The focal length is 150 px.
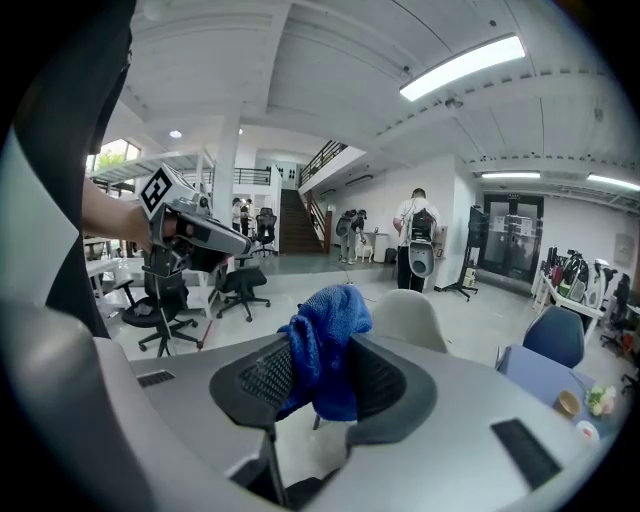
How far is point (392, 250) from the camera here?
3.807 meters

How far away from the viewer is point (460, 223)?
2.615 meters

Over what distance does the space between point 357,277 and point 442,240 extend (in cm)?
192.1

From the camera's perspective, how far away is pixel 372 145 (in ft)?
8.054

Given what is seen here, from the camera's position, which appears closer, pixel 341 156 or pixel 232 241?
pixel 232 241

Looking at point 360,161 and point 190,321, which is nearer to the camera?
point 190,321

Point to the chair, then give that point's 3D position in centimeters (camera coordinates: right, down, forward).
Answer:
(410, 314), at (44.9, 29.2, 69.6)

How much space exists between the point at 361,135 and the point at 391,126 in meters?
0.569

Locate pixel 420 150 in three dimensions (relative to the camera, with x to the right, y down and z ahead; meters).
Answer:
(2.088, -2.323, 2.536)

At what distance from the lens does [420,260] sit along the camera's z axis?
1.739m

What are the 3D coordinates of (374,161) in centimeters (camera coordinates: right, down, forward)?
(137.0, -260.5, 357.6)

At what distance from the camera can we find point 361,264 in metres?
3.549

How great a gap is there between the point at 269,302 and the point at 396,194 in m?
3.972

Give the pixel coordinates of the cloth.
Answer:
(325, 344)

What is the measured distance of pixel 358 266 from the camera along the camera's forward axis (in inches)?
132.77

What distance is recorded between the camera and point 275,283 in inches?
96.62

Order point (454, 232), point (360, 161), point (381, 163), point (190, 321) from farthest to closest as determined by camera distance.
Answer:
point (381, 163) > point (360, 161) > point (454, 232) > point (190, 321)

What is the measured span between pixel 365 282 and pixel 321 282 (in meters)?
1.041

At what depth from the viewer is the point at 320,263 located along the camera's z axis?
343.2 centimetres
